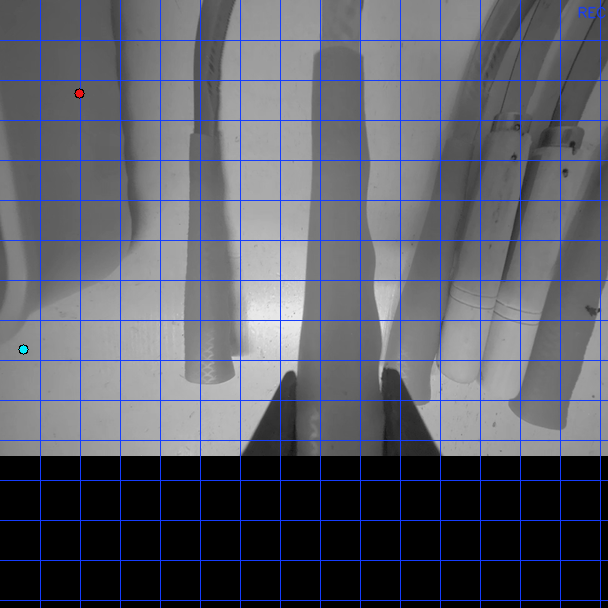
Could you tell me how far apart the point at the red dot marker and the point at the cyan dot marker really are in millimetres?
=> 193
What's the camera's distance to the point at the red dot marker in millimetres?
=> 119
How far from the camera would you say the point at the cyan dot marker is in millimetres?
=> 197
